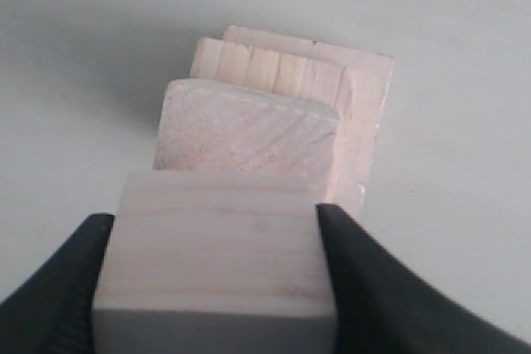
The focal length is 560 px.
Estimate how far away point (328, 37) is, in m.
0.334
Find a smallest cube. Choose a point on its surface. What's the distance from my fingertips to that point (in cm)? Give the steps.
Where the fingertips would meet: pixel (211, 253), depth ~ 12.0 cm
Smallest cube: pixel (214, 299), depth ~ 9.7 cm
Forward = object depth - fingertip depth = 9.7 - 12.0 = -2.3 cm
Right of the fingertips ~ 0.0 cm
Down from the fingertips ~ 0.2 cm
Straight-line distance = sqrt(forward**2 + right**2 + down**2) = sqrt((-2.3)**2 + 0.0**2 + 0.2**2) = 2.3 cm
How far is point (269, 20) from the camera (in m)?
0.340
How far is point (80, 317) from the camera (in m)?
0.091
